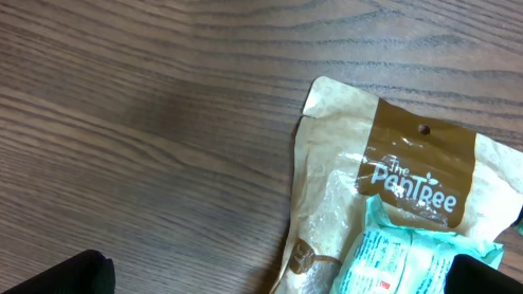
lateral correction for the snack bag near (445, 176):
right
tool tip to the snack bag near (445, 176) along axis:
11 cm
